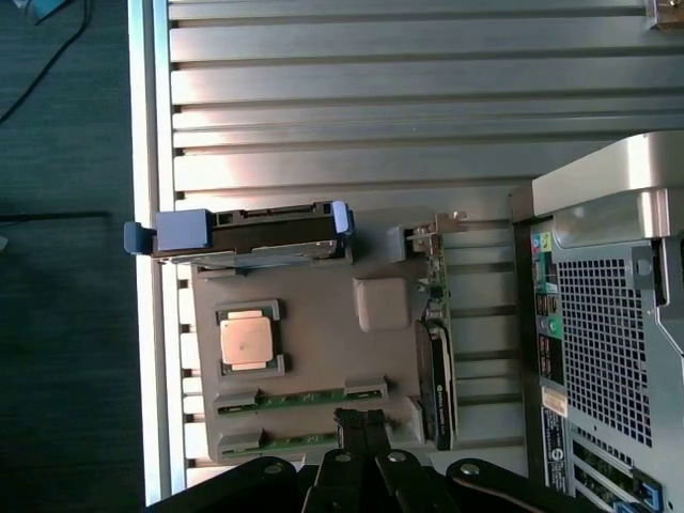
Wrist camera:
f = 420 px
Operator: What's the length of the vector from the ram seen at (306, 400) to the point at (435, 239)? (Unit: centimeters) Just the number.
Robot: 17.1
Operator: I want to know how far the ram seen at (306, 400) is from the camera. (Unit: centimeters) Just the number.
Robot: 35.2
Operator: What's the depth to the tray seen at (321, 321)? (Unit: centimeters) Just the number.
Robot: 37.0
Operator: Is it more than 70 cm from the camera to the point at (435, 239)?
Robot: Nope
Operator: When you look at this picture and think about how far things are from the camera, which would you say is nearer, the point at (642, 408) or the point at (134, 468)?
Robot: point at (642, 408)
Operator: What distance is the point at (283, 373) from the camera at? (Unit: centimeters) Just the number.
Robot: 35.7
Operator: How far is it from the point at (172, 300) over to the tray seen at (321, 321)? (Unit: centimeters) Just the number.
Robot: 13.5
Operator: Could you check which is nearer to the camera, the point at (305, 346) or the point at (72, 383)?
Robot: point at (305, 346)
